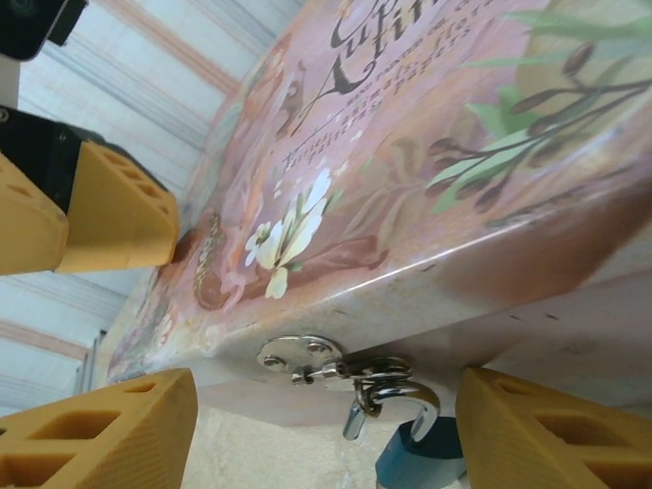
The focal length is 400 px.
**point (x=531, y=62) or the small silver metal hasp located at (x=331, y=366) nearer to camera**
Pretty sure it's point (x=531, y=62).

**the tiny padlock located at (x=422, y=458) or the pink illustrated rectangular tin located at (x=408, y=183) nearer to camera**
Pretty sure it's the pink illustrated rectangular tin.

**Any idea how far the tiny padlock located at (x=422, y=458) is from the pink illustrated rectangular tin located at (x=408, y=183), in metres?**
Straight line: 0.076 metres.

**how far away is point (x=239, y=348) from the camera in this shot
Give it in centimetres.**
It's 9.3 centimetres away.

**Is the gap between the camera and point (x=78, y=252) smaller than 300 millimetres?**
Yes.

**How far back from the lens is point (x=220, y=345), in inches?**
The depth is 3.7 inches.

